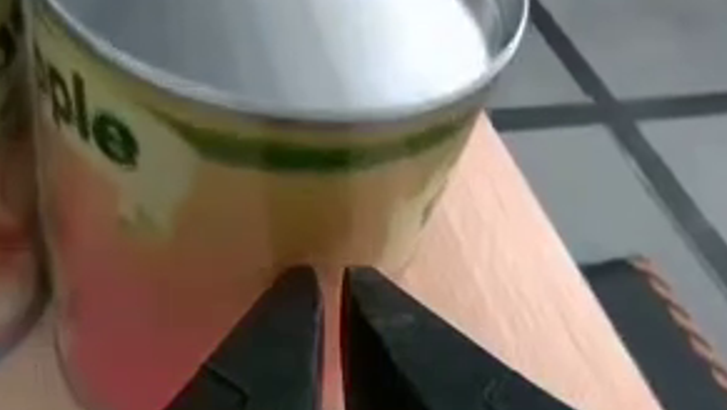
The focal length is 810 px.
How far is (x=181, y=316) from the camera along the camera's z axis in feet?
0.405

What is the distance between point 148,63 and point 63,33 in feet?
0.037

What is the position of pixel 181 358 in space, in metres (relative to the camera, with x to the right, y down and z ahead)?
(-0.030, 0.025, 0.131)

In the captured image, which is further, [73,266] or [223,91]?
[73,266]

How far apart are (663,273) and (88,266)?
1544 millimetres

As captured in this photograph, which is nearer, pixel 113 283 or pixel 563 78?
pixel 113 283

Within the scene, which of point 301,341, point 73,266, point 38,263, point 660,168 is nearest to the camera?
point 301,341

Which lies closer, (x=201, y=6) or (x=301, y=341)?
(x=301, y=341)

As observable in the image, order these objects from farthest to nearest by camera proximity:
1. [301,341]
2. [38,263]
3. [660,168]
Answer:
1. [660,168]
2. [38,263]
3. [301,341]

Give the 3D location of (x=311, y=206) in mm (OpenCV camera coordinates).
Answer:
(-7, 0, 107)

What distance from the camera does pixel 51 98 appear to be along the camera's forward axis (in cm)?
10.8

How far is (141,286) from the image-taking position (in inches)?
4.75

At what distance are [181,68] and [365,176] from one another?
0.090 feet

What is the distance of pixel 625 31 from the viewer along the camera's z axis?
2.049 metres

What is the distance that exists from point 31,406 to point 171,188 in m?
0.077

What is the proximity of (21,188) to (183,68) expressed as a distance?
0.058 m

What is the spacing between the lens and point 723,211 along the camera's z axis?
170.0 centimetres

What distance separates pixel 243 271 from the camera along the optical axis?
0.378 feet

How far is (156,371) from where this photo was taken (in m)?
0.135

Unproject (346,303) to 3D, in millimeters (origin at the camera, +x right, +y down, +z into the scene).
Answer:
(-3, 12, 100)

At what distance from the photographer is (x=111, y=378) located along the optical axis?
142 millimetres

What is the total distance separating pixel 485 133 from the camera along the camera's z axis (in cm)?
24.2
